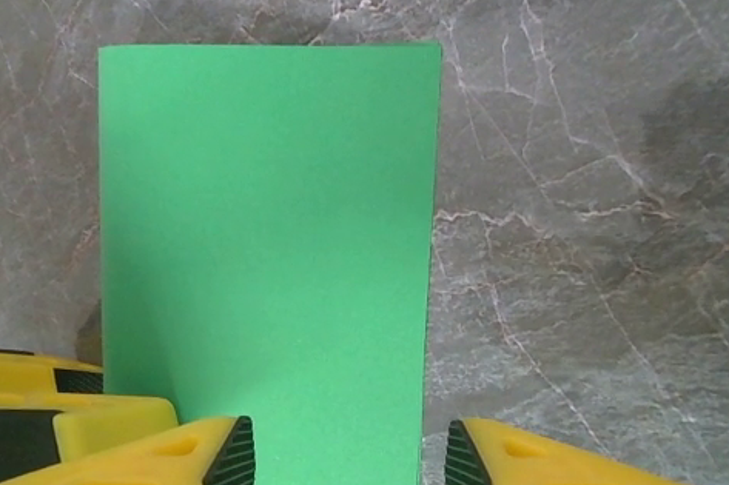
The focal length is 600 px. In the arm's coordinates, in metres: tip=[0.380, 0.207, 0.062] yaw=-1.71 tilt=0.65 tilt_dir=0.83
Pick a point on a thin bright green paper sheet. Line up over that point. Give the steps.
Thin bright green paper sheet: at (268, 171)
Going straight down, the gripper lands at: (458, 361)
Error right in the image: about -0.045 m
Error up in the image: about 0.040 m
Image right, in the arm's axes = (cos(yaw), sin(yaw)) = (cos(-1.71), sin(-1.71)) = (-0.139, -0.990)
Image up, in the arm's axes = (-sin(yaw), cos(yaw)) = (0.990, -0.139)
Move = error right * image right + error up * image up = -0.045 * (-0.139, -0.990) + 0.040 * (0.990, -0.139) = (0.046, 0.039) m
New position = tip + move = (0.380, 0.207) + (0.046, 0.039) = (0.426, 0.246) m
Length of the move = sqrt(0.046^2 + 0.039^2) = 0.060 m
Lined up before the move (within 0.02 m)? 0.060 >= 0.02, so no
